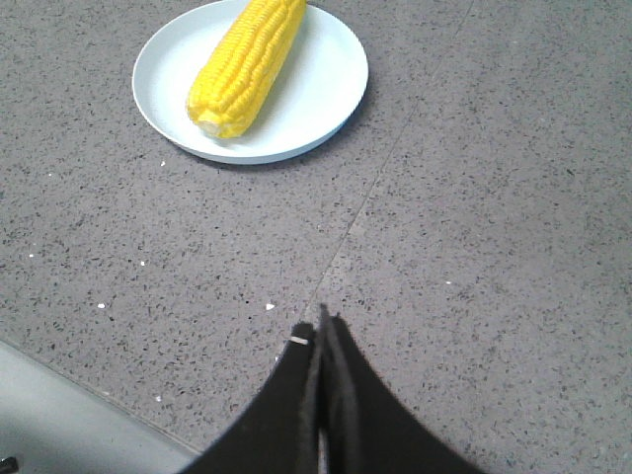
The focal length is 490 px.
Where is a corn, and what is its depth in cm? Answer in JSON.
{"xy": [229, 91], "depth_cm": 33.7}
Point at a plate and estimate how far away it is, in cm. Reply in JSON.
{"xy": [317, 91], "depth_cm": 39.8}
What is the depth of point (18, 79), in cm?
40.8
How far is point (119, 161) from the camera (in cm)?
36.2
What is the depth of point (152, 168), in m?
0.358
